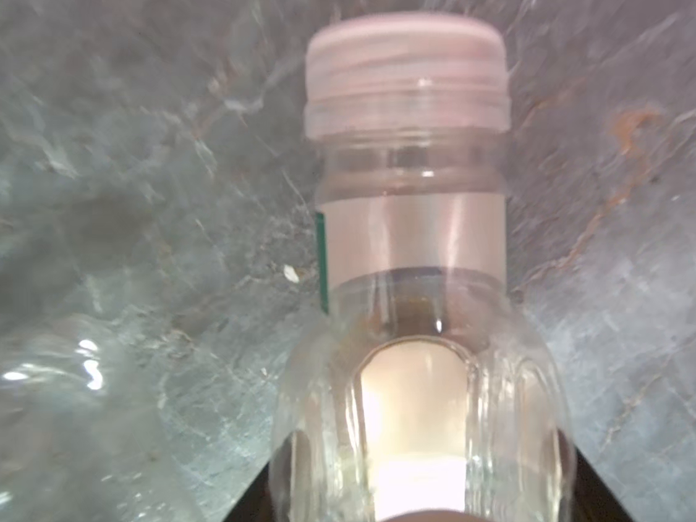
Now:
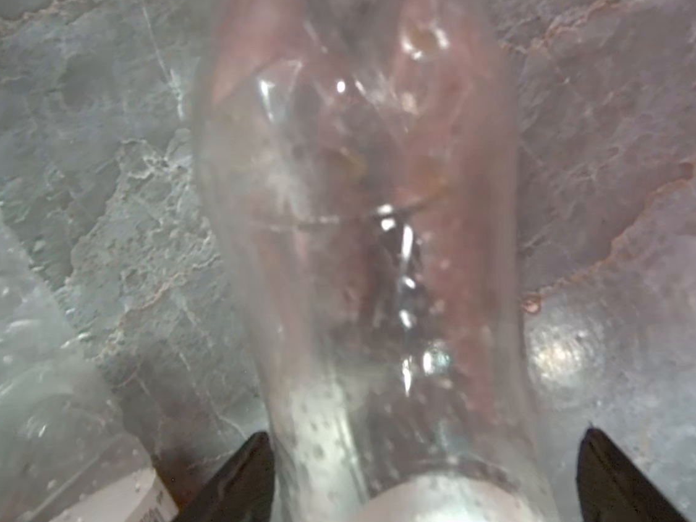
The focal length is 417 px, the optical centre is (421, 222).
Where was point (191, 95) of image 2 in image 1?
[105, 293]
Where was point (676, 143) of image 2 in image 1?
[507, 277]
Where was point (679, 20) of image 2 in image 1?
[495, 185]
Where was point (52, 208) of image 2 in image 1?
out of view
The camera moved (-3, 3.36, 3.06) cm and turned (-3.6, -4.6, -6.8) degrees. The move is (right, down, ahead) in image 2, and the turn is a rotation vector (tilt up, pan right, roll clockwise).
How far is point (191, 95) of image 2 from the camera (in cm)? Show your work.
Same point in image 1: (105, 293)
Lens distortion: small, but non-square pixels can throw off triangulation
Depth by eye ~ 11.5 cm
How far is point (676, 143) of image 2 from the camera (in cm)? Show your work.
Same point in image 1: (507, 277)
Lens distortion: small
Without the rotation = (507, 277) rotated by (3.6, 4.6, 6.8) degrees = (536, 263)
Parallax in x = 536 - 676 = -140 px
Pixels from centre = 536 - 421 = 115 px
Depth = (focal length * move right - pixels from centre * move ahead) / parallax = (417 * (-3) - 115 * 3.06) / (-140) = (-1251 - 351.9) / (-140) = -1602.9 / (-140) = 11.4 cm
